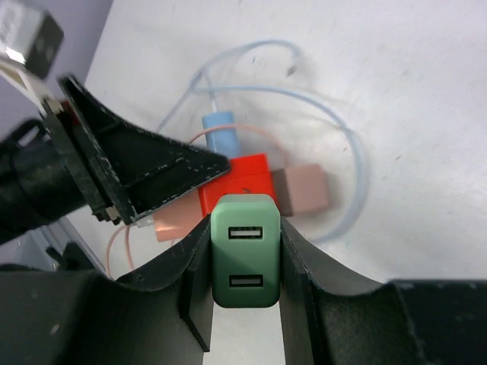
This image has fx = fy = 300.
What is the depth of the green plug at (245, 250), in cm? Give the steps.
Actual size ~ 2.5 cm
Edges: (211, 250), (279, 250)
Size in the image = 279 - 211 = 68 px
Distance = focal length * actual size / size in the image = 300 * 2.5 / 68 = 11.0 cm
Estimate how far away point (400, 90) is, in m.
0.242
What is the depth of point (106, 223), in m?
0.458
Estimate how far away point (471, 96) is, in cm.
21.4
